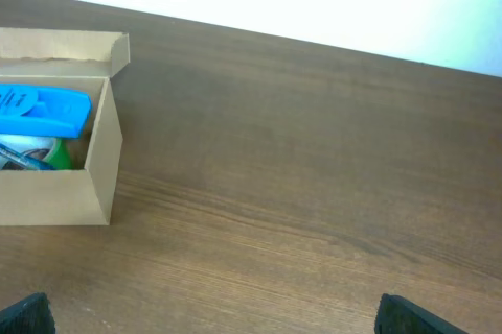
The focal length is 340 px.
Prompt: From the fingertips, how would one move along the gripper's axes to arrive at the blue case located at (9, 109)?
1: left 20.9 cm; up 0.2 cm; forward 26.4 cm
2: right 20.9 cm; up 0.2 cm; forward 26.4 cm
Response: 1

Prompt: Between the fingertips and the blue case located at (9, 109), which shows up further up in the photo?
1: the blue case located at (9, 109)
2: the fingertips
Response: 1

